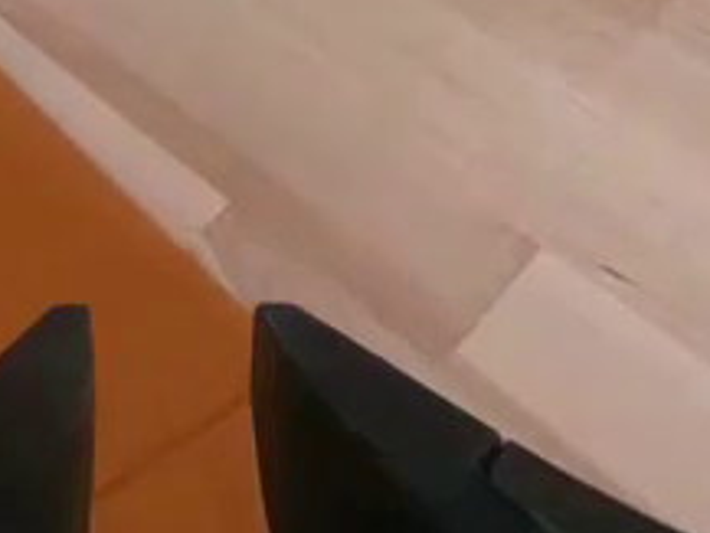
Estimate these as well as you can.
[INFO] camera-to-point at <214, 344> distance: 31.2 cm.
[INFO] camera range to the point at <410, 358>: 31.9 cm.
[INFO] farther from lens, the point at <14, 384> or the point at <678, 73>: The point at <678, 73>.
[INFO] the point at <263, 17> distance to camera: 35.3 cm.
